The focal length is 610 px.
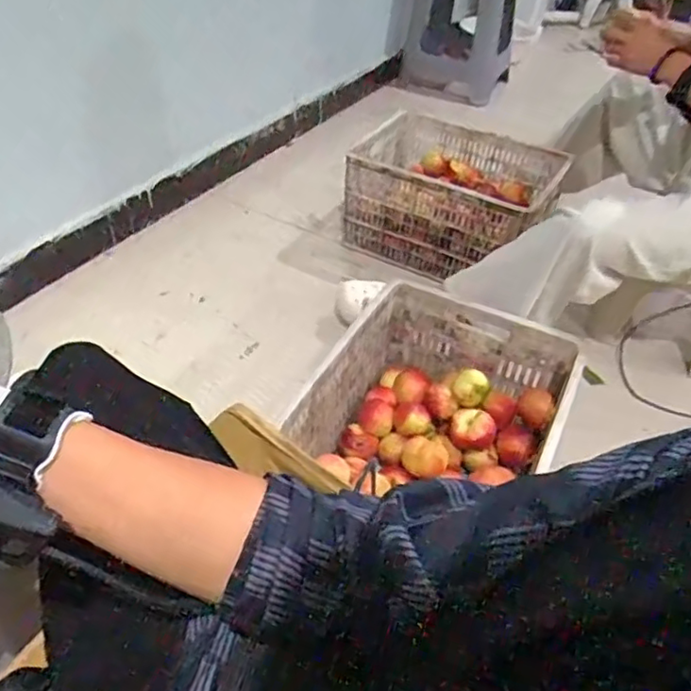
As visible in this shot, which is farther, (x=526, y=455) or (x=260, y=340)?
(x=260, y=340)

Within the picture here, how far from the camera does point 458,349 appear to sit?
107.2cm

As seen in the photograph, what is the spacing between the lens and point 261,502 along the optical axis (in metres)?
0.37

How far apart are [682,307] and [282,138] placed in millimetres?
1165

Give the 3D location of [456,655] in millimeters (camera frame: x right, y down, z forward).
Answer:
(53, 149, 294)

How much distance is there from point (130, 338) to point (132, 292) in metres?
0.13

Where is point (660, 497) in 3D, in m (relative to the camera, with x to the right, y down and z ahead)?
(0.135, 0.065, 0.262)

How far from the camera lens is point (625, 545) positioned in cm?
26.7

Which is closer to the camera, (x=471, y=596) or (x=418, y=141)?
(x=471, y=596)

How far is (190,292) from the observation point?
1393mm

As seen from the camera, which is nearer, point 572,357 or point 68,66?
point 572,357

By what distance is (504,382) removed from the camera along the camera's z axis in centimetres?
106.6

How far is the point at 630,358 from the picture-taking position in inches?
50.36

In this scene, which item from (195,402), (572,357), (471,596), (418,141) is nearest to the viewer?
(471,596)

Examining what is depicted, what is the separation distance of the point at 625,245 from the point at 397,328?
0.40m

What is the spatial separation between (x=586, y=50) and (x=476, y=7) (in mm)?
530

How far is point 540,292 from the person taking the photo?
3.457 ft

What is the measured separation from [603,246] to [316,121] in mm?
1175

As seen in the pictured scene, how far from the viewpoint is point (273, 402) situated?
3.934ft

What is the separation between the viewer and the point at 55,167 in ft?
4.38

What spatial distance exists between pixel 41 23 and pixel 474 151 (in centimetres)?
97.9

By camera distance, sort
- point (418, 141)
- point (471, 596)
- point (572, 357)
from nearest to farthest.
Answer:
point (471, 596)
point (572, 357)
point (418, 141)

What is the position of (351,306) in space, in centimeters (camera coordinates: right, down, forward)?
(1.3, -8.3, 129.0)
